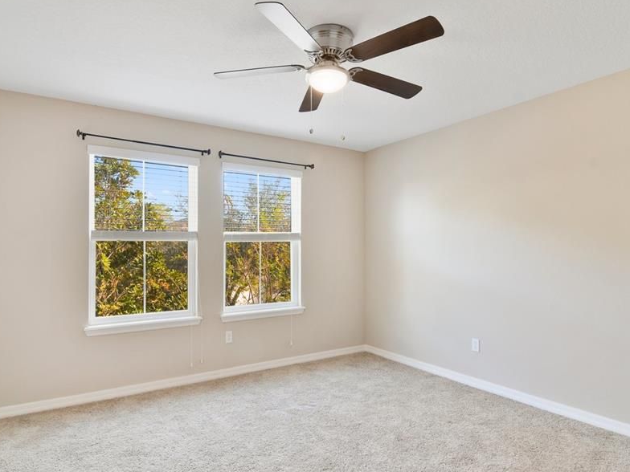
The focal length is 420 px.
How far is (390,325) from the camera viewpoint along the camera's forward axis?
4.86 m

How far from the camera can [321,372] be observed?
4.26 m

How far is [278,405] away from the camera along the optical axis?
3368mm

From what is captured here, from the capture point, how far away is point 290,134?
14.7 feet

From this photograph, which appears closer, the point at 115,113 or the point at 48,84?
the point at 48,84

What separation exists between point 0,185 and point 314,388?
10.1 ft

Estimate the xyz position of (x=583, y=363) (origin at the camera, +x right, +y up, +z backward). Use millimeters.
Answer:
(1995, -949, -3181)

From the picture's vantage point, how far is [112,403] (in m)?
3.36

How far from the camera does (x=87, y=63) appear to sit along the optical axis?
2.71 meters

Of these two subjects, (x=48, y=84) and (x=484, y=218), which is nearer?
(x=48, y=84)

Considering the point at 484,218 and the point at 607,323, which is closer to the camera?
the point at 607,323

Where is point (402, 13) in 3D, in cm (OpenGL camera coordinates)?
(45, 117, -220)

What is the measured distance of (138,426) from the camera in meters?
2.93

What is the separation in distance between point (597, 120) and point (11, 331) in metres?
4.68

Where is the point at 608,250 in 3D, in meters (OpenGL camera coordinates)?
(2.09, -0.11, -3.06)

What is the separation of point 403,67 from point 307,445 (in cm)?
260

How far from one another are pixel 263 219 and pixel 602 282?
9.92 feet

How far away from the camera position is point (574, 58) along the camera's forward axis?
2767 millimetres

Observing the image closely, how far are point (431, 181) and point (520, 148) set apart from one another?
3.14 feet

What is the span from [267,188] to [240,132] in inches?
26.0

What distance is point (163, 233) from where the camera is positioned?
379 cm
